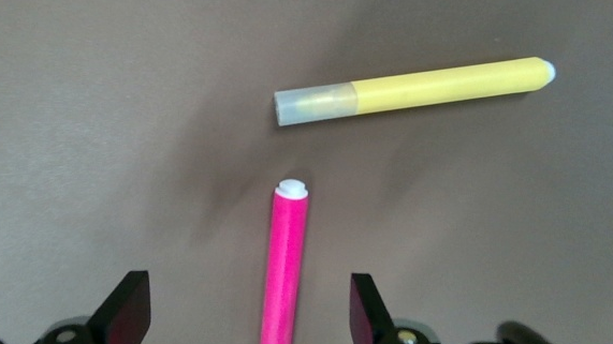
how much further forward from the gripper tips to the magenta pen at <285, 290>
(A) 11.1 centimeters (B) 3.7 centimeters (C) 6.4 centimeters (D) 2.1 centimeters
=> B
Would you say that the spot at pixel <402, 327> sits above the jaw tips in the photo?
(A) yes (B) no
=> B
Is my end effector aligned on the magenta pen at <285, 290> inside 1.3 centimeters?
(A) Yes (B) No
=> B
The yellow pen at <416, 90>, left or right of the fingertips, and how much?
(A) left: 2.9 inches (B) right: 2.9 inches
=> B
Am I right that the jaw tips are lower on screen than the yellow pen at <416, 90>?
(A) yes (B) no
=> A
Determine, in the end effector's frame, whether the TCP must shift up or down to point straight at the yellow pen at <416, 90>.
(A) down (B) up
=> B
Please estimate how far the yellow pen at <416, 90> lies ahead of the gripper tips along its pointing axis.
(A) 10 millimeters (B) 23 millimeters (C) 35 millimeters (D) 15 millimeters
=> C
